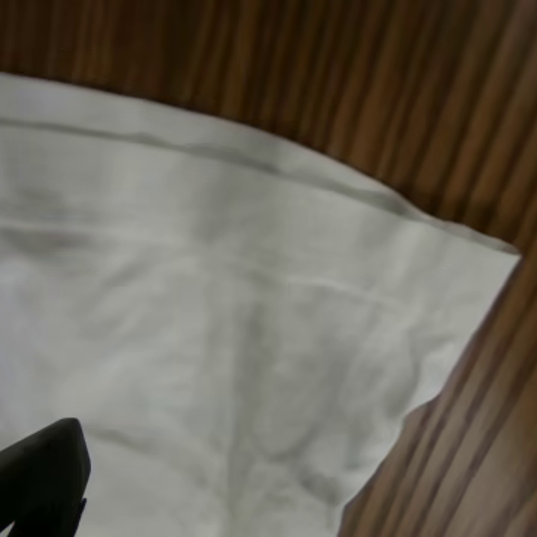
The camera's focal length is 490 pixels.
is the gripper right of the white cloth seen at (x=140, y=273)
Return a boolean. True
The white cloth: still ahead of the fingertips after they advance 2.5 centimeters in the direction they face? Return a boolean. True
